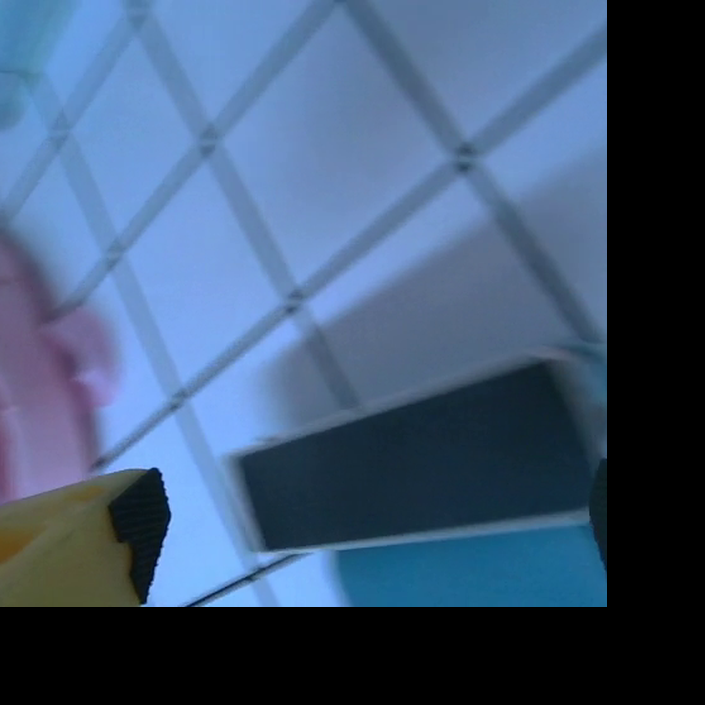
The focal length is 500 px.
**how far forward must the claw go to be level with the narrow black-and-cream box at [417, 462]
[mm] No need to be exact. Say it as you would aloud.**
Thirty-nine millimetres

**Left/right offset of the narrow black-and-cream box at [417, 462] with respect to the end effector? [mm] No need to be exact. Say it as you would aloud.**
Right twelve millimetres

